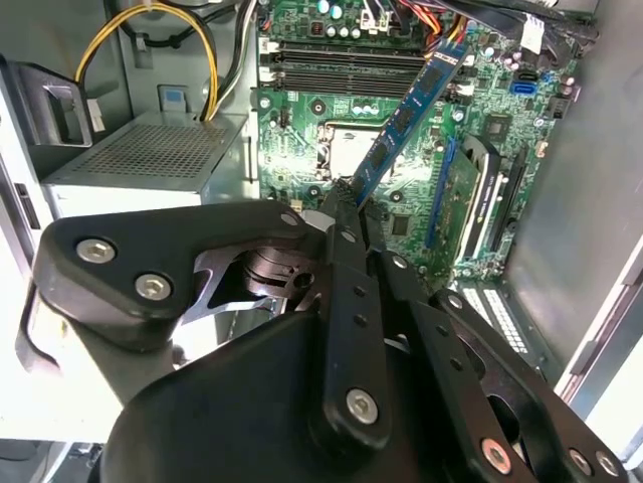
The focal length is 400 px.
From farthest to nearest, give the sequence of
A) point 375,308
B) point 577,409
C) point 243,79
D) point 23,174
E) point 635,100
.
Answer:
point 243,79, point 577,409, point 635,100, point 23,174, point 375,308

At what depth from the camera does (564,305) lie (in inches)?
12.02

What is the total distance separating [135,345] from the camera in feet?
0.23

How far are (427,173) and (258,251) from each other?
0.27 meters

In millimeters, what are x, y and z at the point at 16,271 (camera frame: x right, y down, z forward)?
(-165, 17, 214)

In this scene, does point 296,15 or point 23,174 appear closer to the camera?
point 23,174

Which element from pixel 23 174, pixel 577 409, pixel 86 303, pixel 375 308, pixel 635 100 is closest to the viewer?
pixel 86 303

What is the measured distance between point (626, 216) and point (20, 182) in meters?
0.34

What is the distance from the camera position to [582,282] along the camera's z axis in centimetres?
28.5

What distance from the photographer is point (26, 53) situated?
20.2cm

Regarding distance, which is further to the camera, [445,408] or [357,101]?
[357,101]

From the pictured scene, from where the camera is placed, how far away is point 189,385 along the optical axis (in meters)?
0.06

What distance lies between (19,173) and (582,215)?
1.155 feet

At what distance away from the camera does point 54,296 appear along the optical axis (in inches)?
2.79

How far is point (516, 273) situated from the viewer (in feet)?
1.24

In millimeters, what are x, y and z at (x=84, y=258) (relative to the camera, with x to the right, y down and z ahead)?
(-43, 3, 72)

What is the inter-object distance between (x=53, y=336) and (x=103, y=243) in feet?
0.07

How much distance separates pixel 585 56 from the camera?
11.40 inches

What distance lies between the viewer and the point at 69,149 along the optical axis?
0.751 ft

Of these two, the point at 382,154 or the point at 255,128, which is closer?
the point at 382,154

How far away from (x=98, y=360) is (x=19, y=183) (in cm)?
17.6

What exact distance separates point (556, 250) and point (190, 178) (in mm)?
283

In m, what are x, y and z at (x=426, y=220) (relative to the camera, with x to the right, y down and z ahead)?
(0.100, -0.017, 0.374)
